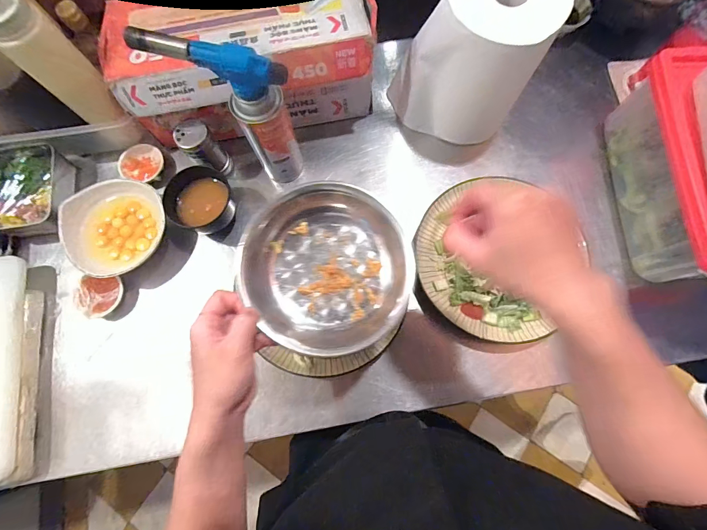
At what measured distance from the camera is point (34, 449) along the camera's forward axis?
0.468m

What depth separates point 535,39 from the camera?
39.0cm

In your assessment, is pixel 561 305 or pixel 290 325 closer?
pixel 561 305

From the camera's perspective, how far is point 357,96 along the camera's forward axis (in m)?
0.549

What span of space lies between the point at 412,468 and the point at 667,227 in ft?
1.516

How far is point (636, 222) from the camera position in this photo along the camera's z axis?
51.1cm

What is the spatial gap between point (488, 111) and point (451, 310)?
1.003ft

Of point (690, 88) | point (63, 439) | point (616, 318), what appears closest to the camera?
point (616, 318)

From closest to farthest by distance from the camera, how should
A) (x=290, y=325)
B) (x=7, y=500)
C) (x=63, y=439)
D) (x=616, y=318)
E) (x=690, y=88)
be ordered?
1. (x=616, y=318)
2. (x=290, y=325)
3. (x=690, y=88)
4. (x=63, y=439)
5. (x=7, y=500)

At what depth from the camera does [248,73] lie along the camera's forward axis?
0.367 m

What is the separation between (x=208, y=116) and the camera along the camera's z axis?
0.547 metres

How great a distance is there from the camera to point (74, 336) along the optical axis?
1.657 feet

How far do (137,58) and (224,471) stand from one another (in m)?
0.506

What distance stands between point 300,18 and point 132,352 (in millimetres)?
553

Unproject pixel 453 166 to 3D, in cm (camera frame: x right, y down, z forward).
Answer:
(16.4, -16.1, 56.8)

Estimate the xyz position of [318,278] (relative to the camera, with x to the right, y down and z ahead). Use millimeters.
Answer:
(-37, 15, 374)

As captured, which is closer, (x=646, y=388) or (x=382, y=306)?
(x=646, y=388)

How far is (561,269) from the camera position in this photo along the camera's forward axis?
0.828ft

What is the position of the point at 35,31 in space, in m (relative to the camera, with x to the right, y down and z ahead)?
(-0.376, -0.277, 0.409)

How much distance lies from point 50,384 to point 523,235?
644 mm

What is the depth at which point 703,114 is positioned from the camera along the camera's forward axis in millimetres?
423

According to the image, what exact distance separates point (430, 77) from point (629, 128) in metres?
0.317

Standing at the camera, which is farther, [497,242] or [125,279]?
[125,279]
